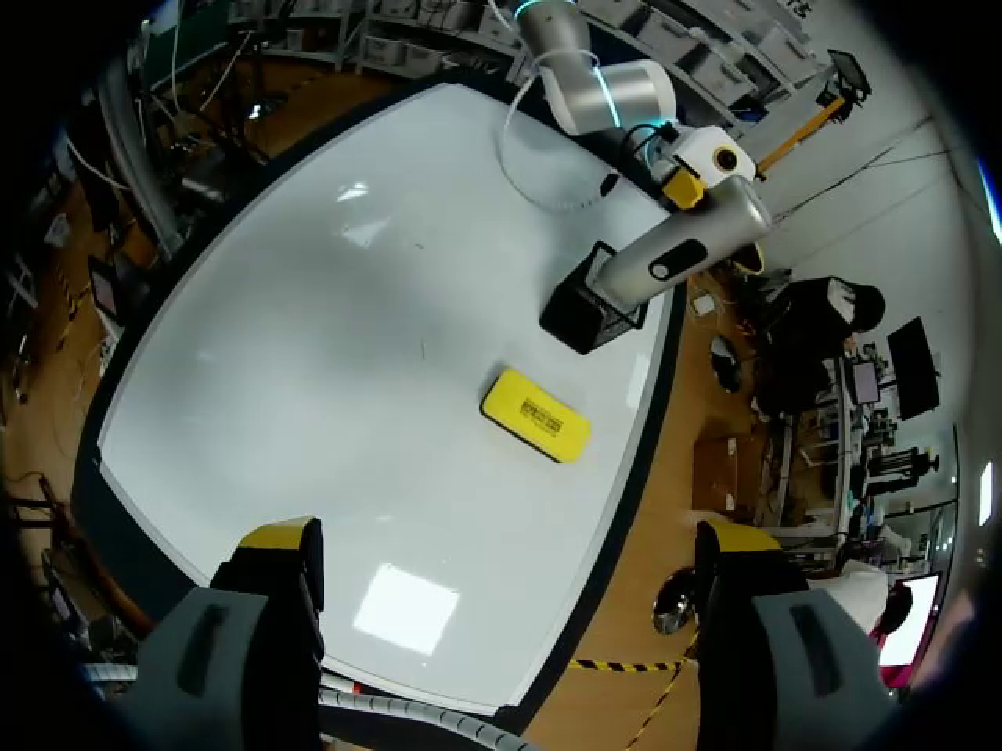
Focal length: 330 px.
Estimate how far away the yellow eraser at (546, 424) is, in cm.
33.3
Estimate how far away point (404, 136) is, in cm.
38.5
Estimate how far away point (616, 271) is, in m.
0.28
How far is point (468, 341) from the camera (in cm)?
33.9
